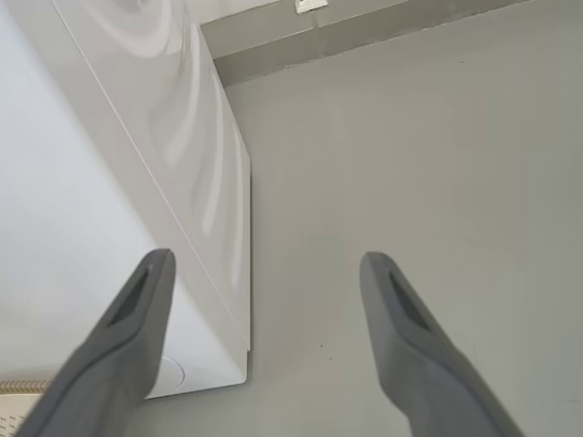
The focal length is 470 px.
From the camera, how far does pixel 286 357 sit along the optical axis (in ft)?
1.763

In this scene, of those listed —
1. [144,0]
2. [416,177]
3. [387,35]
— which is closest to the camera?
[144,0]

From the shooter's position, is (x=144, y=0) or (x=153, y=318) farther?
(x=144, y=0)

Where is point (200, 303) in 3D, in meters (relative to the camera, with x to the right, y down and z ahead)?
(-0.081, 0.076, 0.419)

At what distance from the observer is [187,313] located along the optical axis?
16.15 inches

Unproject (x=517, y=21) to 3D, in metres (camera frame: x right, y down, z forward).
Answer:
(0.434, -0.379, 0.917)

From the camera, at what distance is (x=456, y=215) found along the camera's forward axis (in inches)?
24.38

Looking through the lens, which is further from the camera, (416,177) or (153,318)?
(416,177)

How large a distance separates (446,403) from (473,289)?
1.632ft

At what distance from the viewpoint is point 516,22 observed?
919mm

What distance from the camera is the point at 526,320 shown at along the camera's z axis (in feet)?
1.634

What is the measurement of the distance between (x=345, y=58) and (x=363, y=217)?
1.599ft

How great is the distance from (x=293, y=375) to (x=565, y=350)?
0.263 m

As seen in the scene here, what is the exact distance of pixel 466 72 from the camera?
0.842m

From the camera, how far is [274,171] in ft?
2.579

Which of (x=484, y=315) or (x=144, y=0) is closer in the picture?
(x=144, y=0)

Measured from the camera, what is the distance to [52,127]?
0.273 meters

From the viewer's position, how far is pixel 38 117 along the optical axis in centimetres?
26.9

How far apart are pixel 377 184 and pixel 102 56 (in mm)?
464

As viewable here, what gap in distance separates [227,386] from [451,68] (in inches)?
26.46

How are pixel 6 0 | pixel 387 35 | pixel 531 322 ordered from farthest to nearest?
pixel 387 35
pixel 531 322
pixel 6 0

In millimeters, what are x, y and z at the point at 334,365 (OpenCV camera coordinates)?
(44, 156, 517)

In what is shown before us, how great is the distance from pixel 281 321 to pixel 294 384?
0.082 metres
